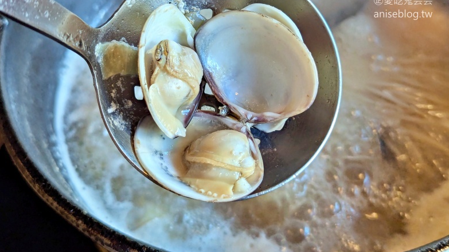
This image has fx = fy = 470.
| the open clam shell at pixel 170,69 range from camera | 6 inches |
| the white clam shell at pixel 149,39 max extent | 2 inches |
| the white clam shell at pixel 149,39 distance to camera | 7 inches |
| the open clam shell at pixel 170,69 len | 2 inches |
